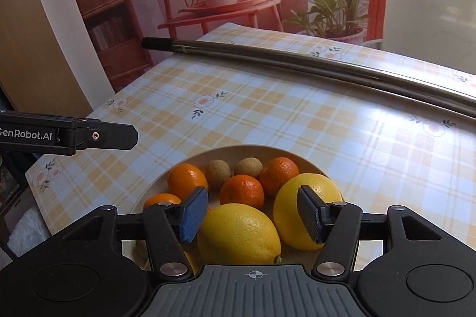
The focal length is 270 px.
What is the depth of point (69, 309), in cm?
3.6
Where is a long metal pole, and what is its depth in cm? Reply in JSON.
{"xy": [426, 92], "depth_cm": 30.6}
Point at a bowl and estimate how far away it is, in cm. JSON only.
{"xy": [232, 155], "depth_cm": 27.6}
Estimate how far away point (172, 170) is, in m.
0.254
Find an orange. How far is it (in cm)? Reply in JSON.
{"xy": [242, 189], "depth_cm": 22.4}
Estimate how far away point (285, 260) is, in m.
0.201
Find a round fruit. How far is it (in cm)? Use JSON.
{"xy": [287, 221], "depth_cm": 18.9}
